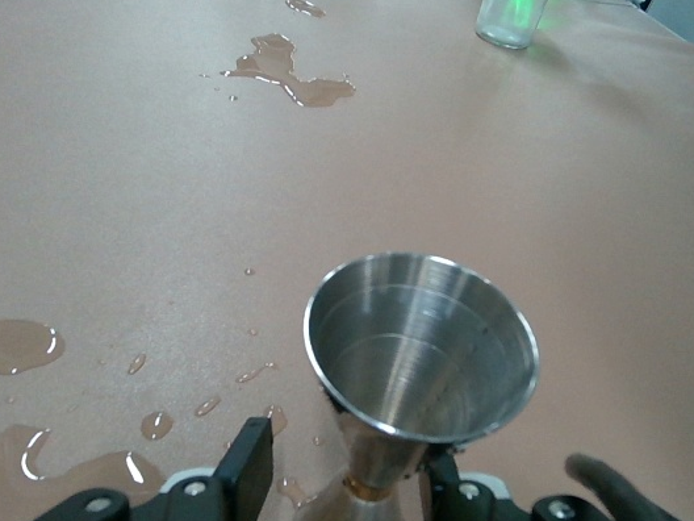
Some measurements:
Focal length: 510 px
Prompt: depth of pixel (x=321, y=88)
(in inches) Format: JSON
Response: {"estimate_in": 17.2}

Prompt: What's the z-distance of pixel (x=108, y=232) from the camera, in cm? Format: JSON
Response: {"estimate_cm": 27.3}

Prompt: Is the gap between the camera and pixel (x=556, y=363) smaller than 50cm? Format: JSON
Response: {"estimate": true}

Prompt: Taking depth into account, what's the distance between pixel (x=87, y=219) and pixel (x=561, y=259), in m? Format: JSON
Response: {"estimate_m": 0.281}

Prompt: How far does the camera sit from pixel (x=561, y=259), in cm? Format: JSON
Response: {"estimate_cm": 32.1}

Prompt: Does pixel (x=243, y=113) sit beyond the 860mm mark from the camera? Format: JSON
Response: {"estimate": false}

